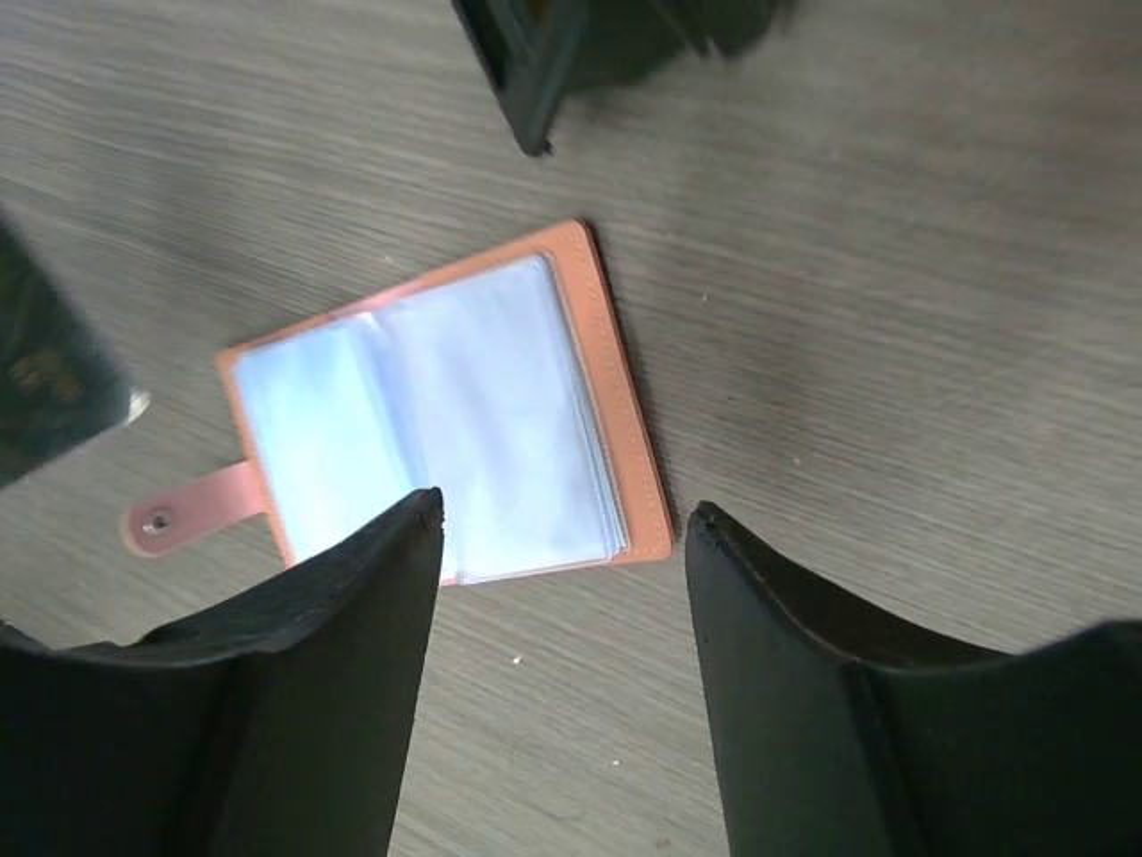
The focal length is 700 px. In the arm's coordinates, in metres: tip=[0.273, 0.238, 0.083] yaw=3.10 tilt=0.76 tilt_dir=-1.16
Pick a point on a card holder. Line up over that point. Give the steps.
Card holder: pixel (473, 379)
Where the gripper would land: (650, 447)
Offset right in the picture ≈ -0.055 m
Offset up in the picture ≈ 0.018 m
Picture right, in the arm's axes = (cos(yaw), sin(yaw)) = (cos(3.10), sin(3.10)) = (-0.999, 0.042)
Picture up, in the arm's axes = (-sin(yaw), cos(yaw)) = (-0.042, -0.999)
Move = offset right × picture right + offset up × picture up = -0.055 × (-0.999, 0.042) + 0.018 × (-0.042, -0.999) = (0.054, -0.020) m
Goal = tip + move = (0.273, 0.238) + (0.054, -0.020) = (0.327, 0.218) m
Length of the move = √(0.054² + (-0.020)²) = 0.058 m
Lined up to begin with (within 0.02 m)? 0.058 ≥ 0.02, so no
